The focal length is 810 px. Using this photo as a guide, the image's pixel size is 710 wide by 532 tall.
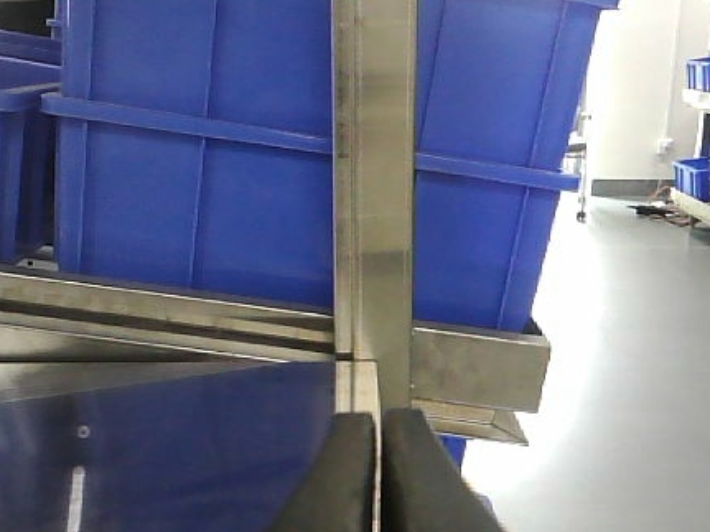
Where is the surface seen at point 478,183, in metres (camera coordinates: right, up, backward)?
(0.111, 0.074, -0.724)

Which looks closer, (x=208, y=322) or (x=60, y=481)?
(x=60, y=481)

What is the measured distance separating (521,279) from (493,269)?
0.095 feet

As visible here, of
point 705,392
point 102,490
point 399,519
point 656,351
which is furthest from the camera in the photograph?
point 656,351

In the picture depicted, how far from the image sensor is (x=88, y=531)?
440 millimetres

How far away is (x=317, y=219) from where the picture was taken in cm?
72.3

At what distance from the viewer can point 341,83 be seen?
2.038 ft

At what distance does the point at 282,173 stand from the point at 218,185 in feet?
0.189

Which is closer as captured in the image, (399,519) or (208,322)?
(399,519)

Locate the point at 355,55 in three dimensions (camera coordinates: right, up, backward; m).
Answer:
(0.001, 0.159, -0.613)

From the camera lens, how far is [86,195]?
72.4 centimetres

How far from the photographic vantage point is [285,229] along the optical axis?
728 mm

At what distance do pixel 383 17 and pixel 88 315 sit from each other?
35.4cm

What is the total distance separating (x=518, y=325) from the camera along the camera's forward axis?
0.765m

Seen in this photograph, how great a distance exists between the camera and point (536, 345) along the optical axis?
72.5 centimetres

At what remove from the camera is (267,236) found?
0.729 m

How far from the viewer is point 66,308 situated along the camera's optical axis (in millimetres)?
710

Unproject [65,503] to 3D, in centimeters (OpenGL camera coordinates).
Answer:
(-16.2, -13.4, -46.5)

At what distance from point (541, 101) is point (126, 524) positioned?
1.593 feet

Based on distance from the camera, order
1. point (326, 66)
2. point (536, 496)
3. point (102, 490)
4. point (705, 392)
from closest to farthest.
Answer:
point (102, 490), point (326, 66), point (536, 496), point (705, 392)

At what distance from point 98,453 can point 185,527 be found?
0.108 metres

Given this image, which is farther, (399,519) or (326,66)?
(326,66)

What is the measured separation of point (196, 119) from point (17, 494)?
1.115 feet
